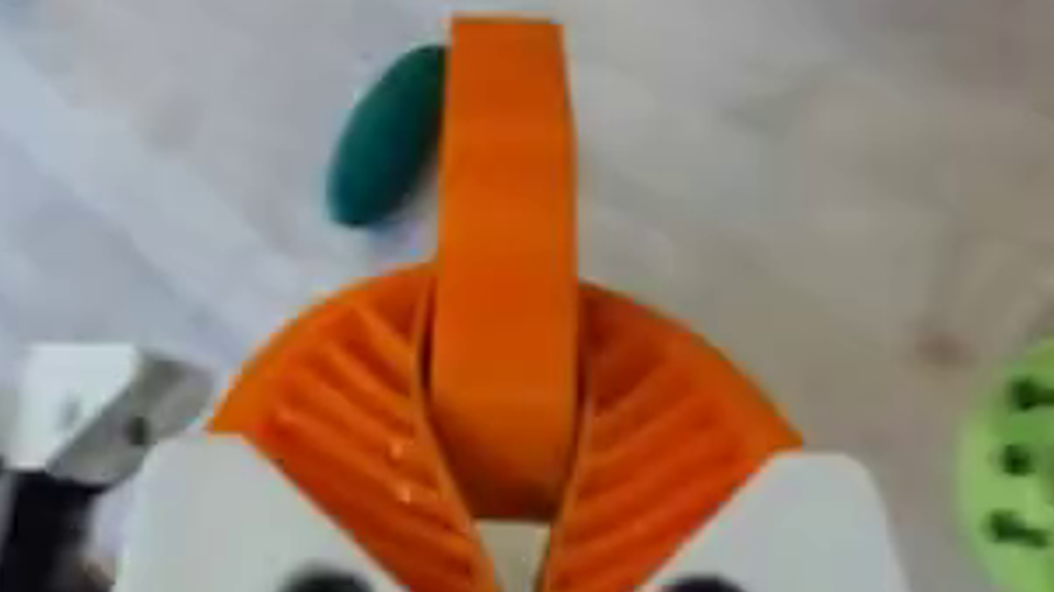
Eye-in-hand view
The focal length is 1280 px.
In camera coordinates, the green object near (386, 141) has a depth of 56 cm.
